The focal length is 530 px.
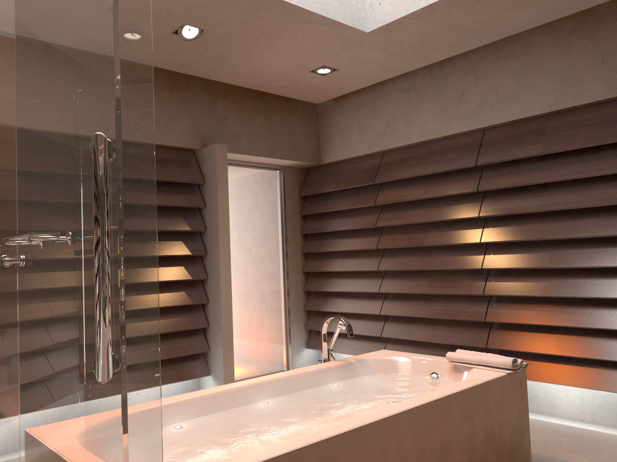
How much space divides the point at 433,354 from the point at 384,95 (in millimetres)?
2229

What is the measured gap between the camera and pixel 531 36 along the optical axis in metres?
3.69

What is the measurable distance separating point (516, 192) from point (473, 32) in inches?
44.6

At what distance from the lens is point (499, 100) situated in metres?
3.87

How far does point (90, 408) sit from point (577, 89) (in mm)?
3537

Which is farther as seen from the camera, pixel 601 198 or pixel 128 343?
pixel 601 198

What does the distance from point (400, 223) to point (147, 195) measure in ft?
11.9

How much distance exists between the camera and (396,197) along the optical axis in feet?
14.7

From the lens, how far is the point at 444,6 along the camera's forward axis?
3.08m

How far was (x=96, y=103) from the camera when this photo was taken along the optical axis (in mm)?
931

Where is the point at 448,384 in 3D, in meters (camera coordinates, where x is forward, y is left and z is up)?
(2.69, -0.70, -0.77)

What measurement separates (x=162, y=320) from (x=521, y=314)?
2.57m

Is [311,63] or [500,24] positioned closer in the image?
[500,24]

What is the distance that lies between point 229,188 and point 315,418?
2.99m

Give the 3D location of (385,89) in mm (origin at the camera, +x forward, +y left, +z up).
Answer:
(4644, -673, 1233)

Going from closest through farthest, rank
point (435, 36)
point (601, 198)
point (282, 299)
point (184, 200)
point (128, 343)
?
point (128, 343) < point (601, 198) < point (435, 36) < point (184, 200) < point (282, 299)

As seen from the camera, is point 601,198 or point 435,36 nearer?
point 601,198

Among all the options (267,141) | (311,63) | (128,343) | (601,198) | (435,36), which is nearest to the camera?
(128,343)

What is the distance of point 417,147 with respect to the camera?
14.7 feet

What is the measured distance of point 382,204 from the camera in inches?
185

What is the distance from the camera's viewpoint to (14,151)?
888mm

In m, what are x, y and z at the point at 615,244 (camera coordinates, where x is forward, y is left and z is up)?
(3.29, -1.89, -0.08)

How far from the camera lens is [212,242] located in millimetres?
4171
